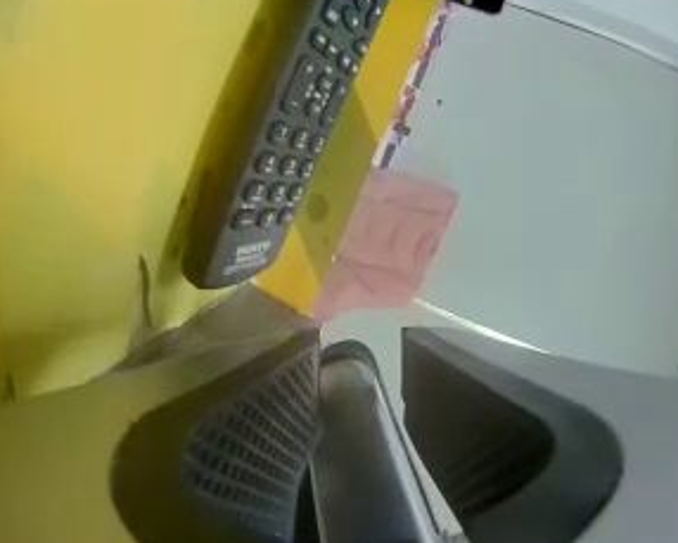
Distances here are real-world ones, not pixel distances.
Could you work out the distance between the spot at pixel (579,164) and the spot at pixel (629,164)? Somewhere around 0.3 m.
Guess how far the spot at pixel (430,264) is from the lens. Estimated at 1.8 m.
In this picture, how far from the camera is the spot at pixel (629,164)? Close to 1.4 m.
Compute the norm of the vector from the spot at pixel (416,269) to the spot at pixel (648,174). Around 1.3 m.
